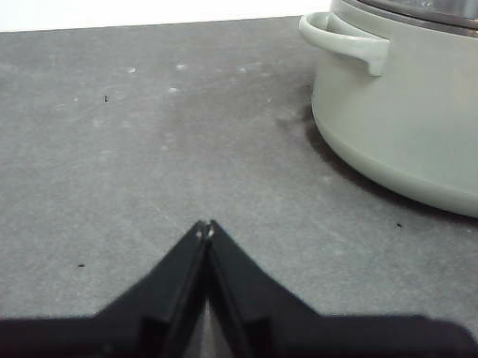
gap fingertips the pot at (406, 101) = 19.9 cm
